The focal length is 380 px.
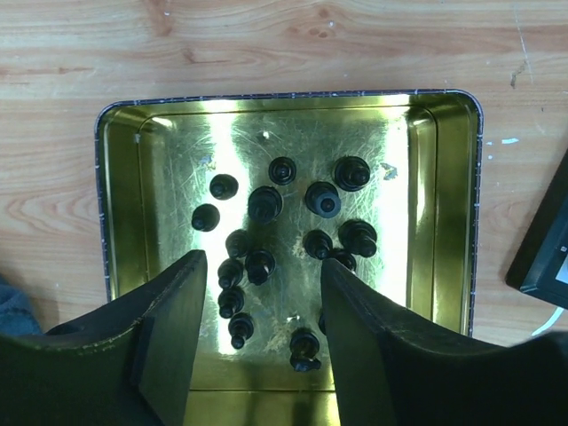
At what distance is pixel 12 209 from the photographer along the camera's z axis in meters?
0.227

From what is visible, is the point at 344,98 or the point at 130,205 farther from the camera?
the point at 130,205

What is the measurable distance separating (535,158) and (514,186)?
0.75 inches

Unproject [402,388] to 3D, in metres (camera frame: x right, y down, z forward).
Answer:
(0.019, 0.028, 0.061)

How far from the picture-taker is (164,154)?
0.715ft

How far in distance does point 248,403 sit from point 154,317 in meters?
0.177

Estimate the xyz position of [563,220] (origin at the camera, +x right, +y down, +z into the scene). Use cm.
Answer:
(14.8, 0.4, 21.0)

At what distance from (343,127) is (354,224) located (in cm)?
5.4

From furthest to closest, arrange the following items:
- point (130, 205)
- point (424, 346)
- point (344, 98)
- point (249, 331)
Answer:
point (249, 331) → point (130, 205) → point (344, 98) → point (424, 346)

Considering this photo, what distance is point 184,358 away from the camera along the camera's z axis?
10.8cm

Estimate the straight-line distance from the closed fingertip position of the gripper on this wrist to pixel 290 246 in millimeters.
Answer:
76

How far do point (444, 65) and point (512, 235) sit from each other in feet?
0.343

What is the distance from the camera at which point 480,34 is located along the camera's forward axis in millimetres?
212

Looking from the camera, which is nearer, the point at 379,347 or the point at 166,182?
the point at 379,347

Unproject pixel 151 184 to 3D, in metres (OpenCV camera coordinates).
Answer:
(-0.078, -0.017, 0.220)

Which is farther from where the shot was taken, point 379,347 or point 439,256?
point 439,256

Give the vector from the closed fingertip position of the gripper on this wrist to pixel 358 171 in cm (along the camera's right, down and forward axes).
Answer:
(4.9, -4.2, 6.2)

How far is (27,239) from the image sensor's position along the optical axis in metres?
0.230

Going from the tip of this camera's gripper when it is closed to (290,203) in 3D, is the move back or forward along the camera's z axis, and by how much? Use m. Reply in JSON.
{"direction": "forward", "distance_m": 0.072}

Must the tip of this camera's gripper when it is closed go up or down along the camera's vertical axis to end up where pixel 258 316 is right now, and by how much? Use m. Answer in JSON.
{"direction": "down", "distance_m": 0.042}

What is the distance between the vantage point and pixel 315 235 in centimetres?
22.0

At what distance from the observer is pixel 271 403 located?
23.3 cm

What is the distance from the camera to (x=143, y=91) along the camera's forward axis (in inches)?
8.57

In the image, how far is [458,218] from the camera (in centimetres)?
18.4

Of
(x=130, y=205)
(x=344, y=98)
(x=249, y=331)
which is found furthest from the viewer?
(x=249, y=331)

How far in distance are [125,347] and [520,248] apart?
23.0cm
